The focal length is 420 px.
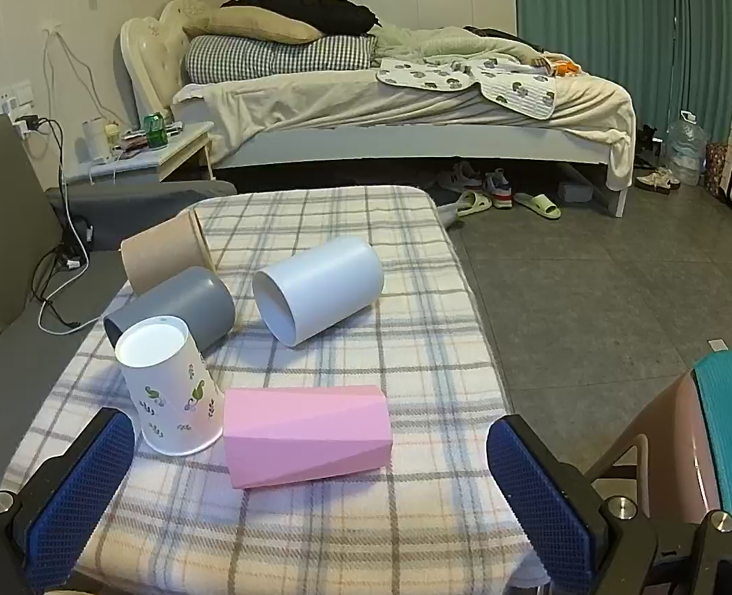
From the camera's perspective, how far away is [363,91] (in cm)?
148.1

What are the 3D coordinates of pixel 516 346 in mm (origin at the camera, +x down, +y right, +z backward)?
(130, 407, -1094)

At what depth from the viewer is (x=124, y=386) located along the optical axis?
320mm

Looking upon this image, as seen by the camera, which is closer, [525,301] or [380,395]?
[380,395]

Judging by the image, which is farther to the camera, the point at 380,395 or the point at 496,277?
the point at 496,277

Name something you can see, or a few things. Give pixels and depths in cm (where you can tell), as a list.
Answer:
- grey cup (182, 307)
- white cup (316, 286): 34.1 cm
- pink faceted cup (306, 434): 22.6 cm
- plaid-covered table (381, 517): 23.3 cm
- tan cup (161, 252): 38.8 cm

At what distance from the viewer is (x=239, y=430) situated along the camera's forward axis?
217mm

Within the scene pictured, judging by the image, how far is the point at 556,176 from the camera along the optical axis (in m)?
1.925

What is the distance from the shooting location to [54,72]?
95.3 centimetres

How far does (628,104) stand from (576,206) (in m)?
0.560

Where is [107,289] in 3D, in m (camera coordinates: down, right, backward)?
(-0.016, -0.562, -0.806)

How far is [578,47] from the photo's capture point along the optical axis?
2.552m

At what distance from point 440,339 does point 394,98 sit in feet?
4.500

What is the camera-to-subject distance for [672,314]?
1.149 metres

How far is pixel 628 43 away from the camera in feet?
8.115

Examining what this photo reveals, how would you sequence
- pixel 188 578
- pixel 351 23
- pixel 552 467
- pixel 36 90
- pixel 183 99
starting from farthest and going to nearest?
pixel 351 23
pixel 183 99
pixel 36 90
pixel 188 578
pixel 552 467

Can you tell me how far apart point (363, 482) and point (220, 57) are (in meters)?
1.853

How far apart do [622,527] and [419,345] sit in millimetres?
301
